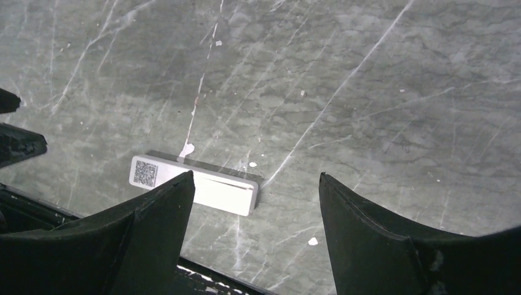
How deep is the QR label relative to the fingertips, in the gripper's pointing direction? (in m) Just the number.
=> 0.088
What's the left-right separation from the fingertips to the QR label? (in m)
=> left by 0.131
